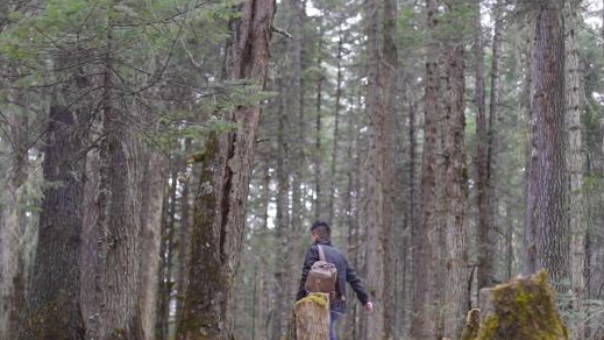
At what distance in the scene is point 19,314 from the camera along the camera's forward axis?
46.9 feet

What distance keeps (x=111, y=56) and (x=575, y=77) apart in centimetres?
787

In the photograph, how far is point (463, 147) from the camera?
15.7m

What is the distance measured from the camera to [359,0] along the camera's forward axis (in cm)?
2783

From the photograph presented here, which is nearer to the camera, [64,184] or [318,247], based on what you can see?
[318,247]

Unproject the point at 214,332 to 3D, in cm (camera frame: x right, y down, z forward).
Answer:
(-126, 234, 1049)

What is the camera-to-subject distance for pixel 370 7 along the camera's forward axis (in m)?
17.8

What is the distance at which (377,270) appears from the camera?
16608 millimetres

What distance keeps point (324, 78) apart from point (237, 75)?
1694 centimetres

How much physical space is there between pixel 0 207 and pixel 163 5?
459 inches

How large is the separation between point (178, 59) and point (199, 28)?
10.0 metres

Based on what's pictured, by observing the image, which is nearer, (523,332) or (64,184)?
(523,332)

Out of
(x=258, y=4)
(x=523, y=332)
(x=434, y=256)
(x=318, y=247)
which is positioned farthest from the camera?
(x=434, y=256)

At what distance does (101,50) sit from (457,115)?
10.1 meters

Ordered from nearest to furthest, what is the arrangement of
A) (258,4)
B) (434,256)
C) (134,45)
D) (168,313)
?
(134,45)
(258,4)
(434,256)
(168,313)

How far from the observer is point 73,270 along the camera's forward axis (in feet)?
44.2

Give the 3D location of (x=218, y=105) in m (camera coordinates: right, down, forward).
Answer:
(-0.95, -0.73, 8.31)

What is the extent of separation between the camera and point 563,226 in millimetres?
12099

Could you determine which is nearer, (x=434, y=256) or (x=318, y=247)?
(x=318, y=247)

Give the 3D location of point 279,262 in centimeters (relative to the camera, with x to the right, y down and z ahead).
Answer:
(-75, 315, 2475)

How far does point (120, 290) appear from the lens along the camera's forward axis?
12.5m

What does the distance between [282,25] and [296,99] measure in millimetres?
2654

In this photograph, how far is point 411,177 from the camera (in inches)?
1143
